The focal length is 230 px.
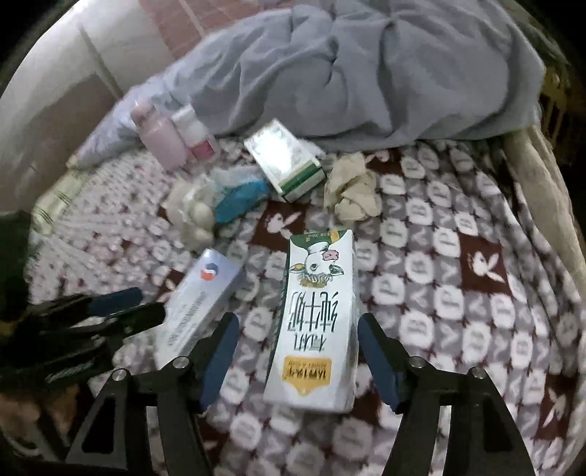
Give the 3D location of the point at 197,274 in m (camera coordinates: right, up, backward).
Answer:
(-0.092, -0.014, -0.201)

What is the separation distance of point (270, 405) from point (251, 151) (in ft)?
0.837

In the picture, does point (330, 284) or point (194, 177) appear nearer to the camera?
point (330, 284)

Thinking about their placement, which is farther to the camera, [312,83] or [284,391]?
[312,83]

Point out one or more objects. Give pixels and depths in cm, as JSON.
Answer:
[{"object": "green-and-white milk carton", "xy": [319, 319], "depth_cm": 12.5}, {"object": "tablet box", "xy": [201, 297], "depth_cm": 18.9}]

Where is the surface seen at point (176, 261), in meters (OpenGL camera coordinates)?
(-0.141, -0.003, -0.245)

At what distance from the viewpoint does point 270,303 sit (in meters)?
0.186

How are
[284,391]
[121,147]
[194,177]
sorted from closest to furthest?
[284,391], [194,177], [121,147]

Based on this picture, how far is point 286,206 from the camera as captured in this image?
0.765ft

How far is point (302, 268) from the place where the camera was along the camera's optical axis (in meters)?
0.148

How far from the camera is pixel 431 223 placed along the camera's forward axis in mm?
172

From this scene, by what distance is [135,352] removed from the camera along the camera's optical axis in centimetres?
18.9

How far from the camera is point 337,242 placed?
15.0 centimetres

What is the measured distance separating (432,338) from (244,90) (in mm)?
334

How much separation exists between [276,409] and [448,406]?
120 millimetres

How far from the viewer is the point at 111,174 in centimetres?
54.5

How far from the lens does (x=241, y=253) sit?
0.222 m

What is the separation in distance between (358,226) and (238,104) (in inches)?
9.73
